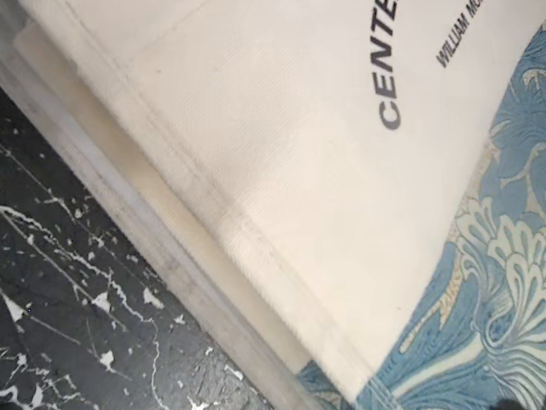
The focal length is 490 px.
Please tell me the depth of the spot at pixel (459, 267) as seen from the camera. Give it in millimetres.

238 millimetres

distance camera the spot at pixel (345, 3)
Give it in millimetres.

174 millimetres

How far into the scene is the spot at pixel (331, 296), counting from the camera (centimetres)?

17.7 centimetres

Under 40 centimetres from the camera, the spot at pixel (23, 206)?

yep

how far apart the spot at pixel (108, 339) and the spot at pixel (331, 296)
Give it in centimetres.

9.3 centimetres

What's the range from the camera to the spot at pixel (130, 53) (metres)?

0.124 metres

